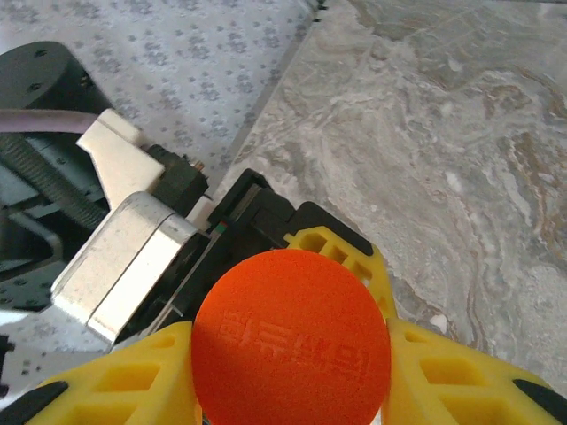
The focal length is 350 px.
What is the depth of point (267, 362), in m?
0.079
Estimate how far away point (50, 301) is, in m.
0.220
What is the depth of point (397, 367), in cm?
7.6
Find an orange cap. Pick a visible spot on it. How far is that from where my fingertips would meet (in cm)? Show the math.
Where the fingertips would meet: at (288, 343), depth ~ 9.3 cm
Orange cap: at (290, 344), depth ~ 7.9 cm
Ahead = object depth - fingertip depth = 7.9 - 9.3 = -1.4 cm
Right of the fingertips ~ 0.0 cm
Down from the fingertips ~ -0.5 cm
Distance = sqrt(ahead**2 + right**2 + down**2) = sqrt((-1.4)**2 + 0.0**2 + (-0.5)**2) = 1.5 cm
